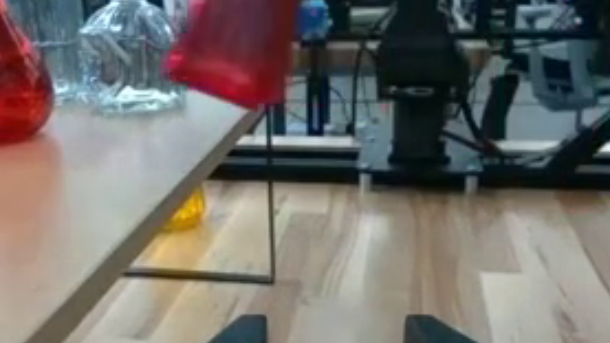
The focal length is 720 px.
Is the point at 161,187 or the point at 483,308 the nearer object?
the point at 161,187

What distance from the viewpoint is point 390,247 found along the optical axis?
0.606 m

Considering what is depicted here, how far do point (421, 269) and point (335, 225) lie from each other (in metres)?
0.115

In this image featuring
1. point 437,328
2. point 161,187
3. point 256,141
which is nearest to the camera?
point 437,328

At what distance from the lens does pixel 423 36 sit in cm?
69.3

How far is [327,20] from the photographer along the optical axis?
6.317ft

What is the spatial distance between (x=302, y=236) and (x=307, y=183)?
0.148m

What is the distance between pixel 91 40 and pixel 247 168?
359 mm

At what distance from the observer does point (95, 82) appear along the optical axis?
46.6cm

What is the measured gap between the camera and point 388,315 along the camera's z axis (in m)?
0.496

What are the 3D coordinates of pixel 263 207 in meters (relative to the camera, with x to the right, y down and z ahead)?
(-0.042, 0.037, 0.706)

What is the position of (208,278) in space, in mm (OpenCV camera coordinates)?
(-76, 84, 554)

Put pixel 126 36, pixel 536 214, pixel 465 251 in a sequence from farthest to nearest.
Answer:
pixel 536 214 > pixel 465 251 > pixel 126 36

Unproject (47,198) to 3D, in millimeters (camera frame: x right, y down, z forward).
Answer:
(-109, 12, 296)

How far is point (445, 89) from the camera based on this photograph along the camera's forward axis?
72.0cm

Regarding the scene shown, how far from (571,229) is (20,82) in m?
0.477

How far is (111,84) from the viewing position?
0.457 meters

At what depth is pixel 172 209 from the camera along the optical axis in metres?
0.312

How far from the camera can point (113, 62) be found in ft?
1.483

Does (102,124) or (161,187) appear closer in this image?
(161,187)

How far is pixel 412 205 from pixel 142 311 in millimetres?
304

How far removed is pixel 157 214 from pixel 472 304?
0.292m

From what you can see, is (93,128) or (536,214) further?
(536,214)
